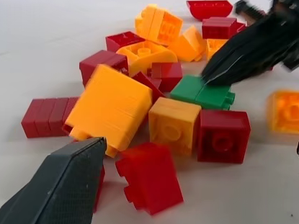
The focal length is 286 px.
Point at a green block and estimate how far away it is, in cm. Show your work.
Position in the image: (203, 93)
Endpoints: (177, 84), (233, 102)
Apparent size = √((233 - 177)² + (102 - 84)²) = 59 px
True size ≈ 4.3 cm
Depth = focal length · true size / apparent size = 286 · 4.3 / 59 = 20.8 cm
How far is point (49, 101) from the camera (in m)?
0.209
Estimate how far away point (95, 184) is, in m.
0.091
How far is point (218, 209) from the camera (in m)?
0.162
